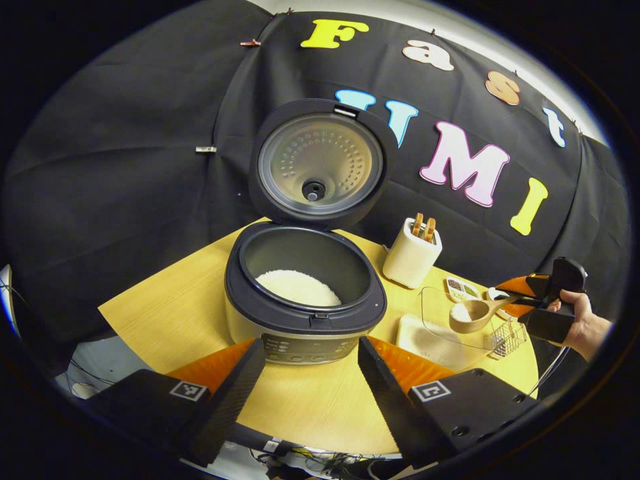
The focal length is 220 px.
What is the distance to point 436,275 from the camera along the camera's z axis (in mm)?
700

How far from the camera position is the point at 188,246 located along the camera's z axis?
2.986 feet

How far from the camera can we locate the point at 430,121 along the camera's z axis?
624 mm

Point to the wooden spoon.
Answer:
[472, 313]

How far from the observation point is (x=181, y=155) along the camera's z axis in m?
0.66

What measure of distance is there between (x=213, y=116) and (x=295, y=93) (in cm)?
37.6

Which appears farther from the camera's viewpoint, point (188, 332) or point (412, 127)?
point (412, 127)

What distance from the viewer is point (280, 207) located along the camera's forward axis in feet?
1.20

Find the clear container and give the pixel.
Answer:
(439, 327)

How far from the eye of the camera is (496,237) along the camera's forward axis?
702 mm

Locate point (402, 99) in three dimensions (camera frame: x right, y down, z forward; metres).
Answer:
(0.329, -0.631, 0.616)

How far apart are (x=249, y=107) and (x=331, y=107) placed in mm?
769

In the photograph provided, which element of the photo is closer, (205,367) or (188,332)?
(205,367)

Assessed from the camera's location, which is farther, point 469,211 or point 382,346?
point 469,211

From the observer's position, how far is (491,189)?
63.9 centimetres

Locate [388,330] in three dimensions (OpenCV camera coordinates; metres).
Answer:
(0.150, 0.221, 0.408)

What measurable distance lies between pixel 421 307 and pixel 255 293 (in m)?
0.47

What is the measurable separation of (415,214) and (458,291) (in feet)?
1.25

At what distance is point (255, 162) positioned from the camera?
306 mm
